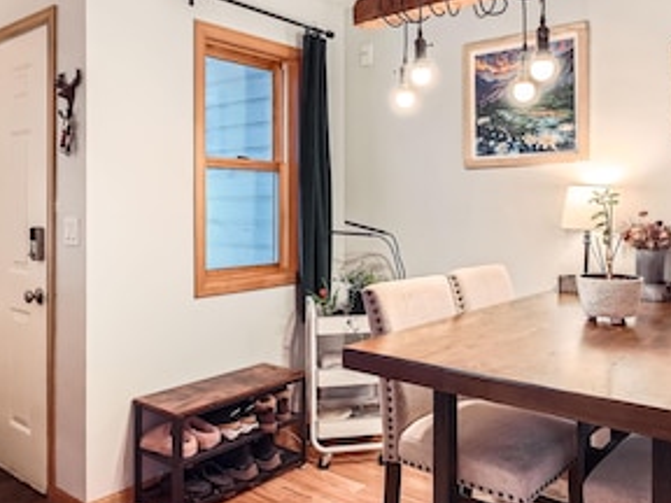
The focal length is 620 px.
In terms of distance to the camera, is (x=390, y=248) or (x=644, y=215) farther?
(x=390, y=248)

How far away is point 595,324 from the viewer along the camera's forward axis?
2.07m

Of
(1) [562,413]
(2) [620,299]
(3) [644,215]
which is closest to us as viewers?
(1) [562,413]

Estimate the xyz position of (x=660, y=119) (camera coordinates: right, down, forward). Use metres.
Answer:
(1.46, -0.59, 2.61)

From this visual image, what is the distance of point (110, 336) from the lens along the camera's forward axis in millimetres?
2810

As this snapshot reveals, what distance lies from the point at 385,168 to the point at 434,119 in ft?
1.46

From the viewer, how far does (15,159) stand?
10.4 ft

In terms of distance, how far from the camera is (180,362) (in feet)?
10.2

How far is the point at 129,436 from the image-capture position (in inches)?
115

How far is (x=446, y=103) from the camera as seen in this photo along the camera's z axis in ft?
11.0

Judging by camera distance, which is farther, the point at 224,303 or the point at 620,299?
the point at 224,303

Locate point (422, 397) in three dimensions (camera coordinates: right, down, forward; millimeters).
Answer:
(323, 514, 2217)

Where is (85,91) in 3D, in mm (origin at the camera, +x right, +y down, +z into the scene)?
(-1044, -683, 2671)

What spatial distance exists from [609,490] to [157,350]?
6.90 ft

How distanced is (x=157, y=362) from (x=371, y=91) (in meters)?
1.97

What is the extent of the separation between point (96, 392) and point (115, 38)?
1.53m

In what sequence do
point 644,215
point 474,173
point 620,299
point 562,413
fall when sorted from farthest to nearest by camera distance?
1. point 474,173
2. point 644,215
3. point 620,299
4. point 562,413

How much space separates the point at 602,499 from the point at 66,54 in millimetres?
2673

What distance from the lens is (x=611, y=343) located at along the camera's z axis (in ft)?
5.86

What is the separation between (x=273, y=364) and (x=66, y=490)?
1.15 meters

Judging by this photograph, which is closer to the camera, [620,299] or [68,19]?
[620,299]

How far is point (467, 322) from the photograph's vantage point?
2.11 meters

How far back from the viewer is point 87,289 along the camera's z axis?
107 inches
